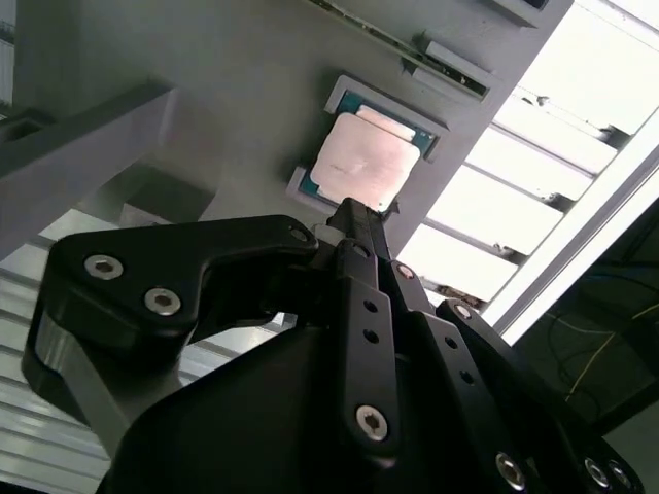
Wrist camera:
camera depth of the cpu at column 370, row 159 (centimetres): 19
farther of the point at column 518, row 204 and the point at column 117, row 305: point at column 518, row 204
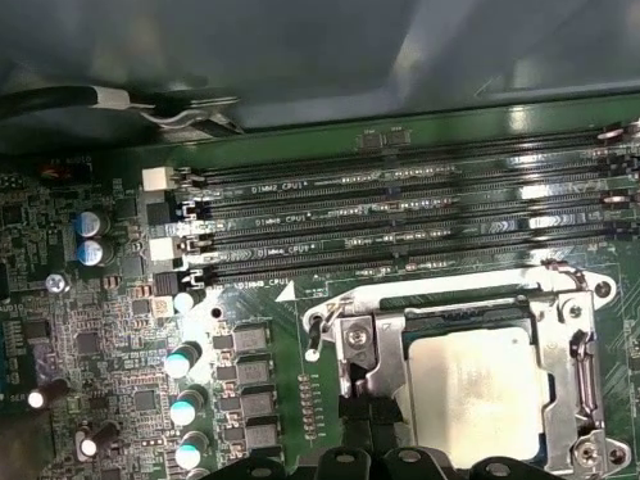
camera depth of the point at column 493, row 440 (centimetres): 16
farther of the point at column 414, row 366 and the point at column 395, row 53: point at column 414, row 366
